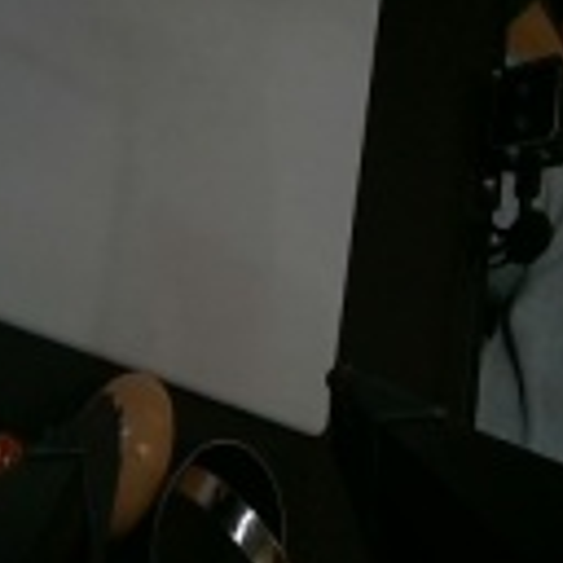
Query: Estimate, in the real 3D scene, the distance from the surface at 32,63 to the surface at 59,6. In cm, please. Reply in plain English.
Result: approx 2.4 centimeters
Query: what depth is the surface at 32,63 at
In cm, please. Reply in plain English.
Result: It's roughly 29.1 centimeters from the lens.
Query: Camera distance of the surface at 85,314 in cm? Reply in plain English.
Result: Close to 28.9 centimeters.
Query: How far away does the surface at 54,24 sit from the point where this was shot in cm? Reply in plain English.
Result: Roughly 29.7 centimeters.
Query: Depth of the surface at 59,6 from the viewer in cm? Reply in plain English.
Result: 30.0 centimeters from the camera.
